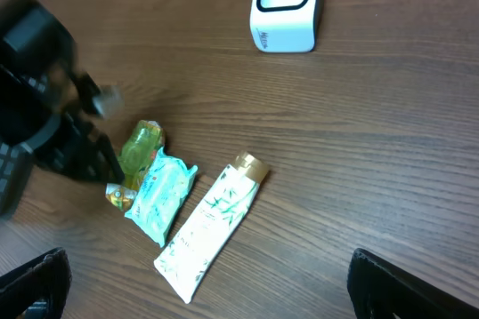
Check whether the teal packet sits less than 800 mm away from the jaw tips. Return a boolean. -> true
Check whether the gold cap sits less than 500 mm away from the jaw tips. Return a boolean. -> true
